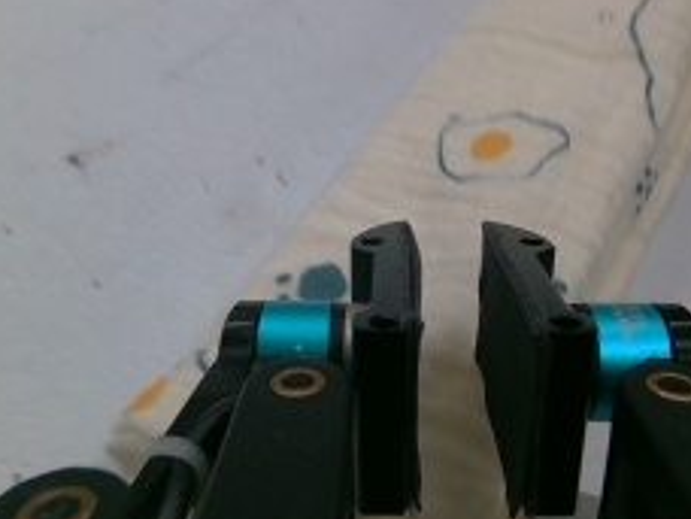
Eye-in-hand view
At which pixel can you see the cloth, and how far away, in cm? (528,113), 16.3 centimeters
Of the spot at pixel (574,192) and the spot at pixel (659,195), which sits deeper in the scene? The spot at pixel (659,195)
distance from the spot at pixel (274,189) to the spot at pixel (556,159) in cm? 7.6 centimeters
